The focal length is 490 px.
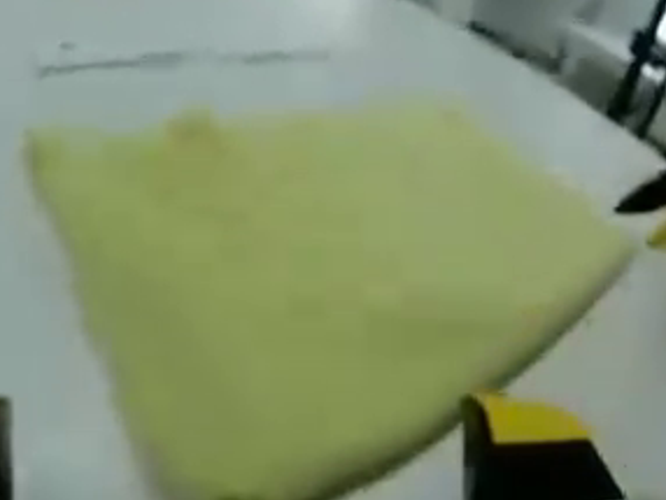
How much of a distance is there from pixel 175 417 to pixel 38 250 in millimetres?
97

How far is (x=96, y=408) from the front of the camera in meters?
0.147

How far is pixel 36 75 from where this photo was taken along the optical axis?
290 mm

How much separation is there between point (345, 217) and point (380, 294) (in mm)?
54

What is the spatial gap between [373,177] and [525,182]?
14.6cm

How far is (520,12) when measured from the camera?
432.6 cm

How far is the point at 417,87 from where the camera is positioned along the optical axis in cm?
47.5

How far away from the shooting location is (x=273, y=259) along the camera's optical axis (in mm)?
222

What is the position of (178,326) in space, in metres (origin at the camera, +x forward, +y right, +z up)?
(0.179, -0.057, -0.030)

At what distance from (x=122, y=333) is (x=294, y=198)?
0.124 m

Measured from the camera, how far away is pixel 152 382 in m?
0.160

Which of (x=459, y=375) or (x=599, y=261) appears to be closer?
(x=459, y=375)

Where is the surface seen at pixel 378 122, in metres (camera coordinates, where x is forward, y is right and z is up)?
(0.371, 0.037, 0.097)

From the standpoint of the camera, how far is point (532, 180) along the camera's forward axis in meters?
0.379

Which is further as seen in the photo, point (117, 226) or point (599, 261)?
point (599, 261)

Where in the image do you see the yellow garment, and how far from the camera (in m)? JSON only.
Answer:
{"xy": [322, 263], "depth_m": 0.231}

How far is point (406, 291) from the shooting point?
0.234m

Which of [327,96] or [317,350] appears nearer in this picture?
[317,350]
